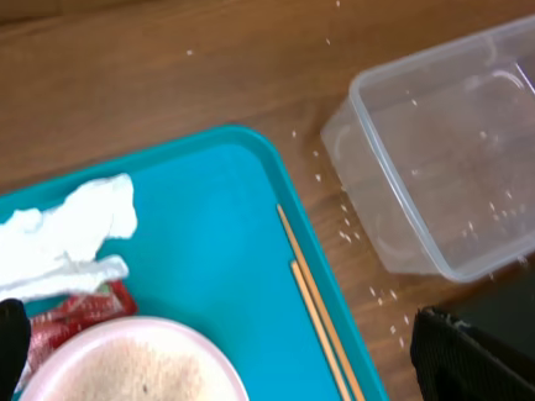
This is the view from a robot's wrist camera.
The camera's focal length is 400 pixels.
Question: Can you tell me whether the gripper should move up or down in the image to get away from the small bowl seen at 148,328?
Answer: up

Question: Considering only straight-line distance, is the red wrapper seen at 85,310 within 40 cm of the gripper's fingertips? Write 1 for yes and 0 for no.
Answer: 1

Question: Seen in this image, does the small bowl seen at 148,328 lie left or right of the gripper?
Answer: left

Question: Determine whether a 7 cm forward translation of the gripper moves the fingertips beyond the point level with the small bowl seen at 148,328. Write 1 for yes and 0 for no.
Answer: 0

